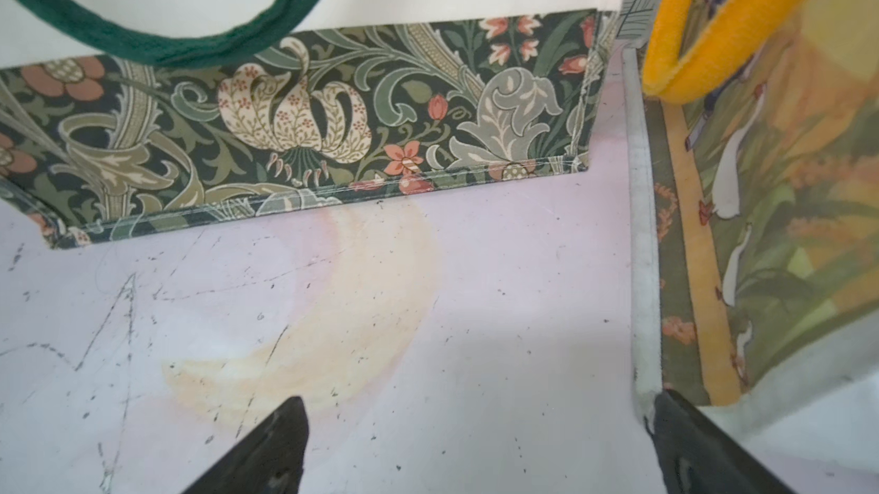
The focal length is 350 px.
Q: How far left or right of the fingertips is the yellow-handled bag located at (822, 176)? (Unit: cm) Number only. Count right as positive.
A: +10.7
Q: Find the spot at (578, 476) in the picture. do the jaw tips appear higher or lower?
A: Higher
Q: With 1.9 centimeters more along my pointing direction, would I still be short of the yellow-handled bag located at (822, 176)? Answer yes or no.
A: Yes
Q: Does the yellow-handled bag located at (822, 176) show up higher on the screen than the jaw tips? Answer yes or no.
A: Yes
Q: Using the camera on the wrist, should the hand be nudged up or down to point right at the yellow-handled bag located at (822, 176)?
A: up
